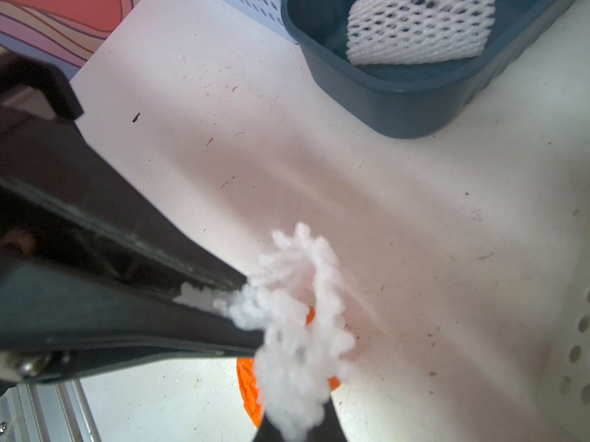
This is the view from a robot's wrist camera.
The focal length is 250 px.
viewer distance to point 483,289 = 15.3 cm.
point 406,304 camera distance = 16.5 cm.
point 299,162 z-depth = 22.2 cm.
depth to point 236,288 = 8.0 cm.
